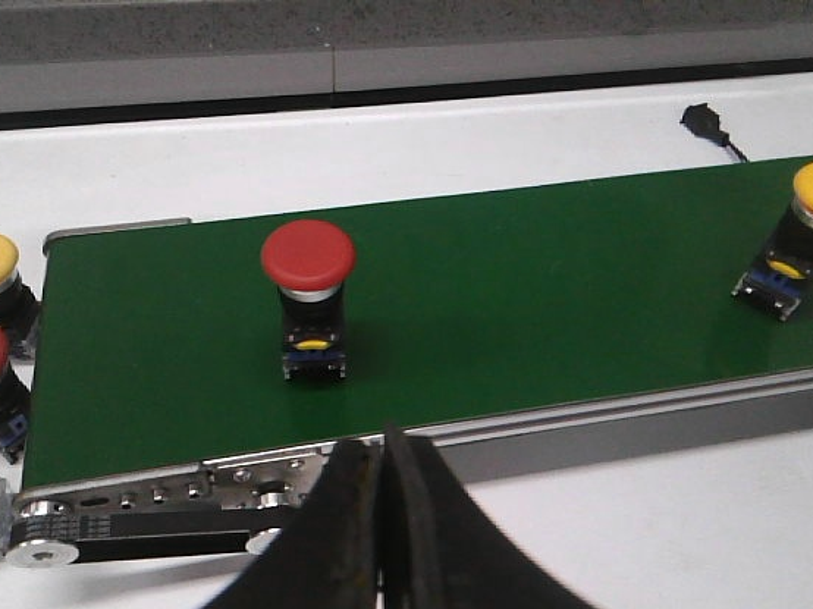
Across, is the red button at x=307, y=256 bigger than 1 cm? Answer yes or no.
yes
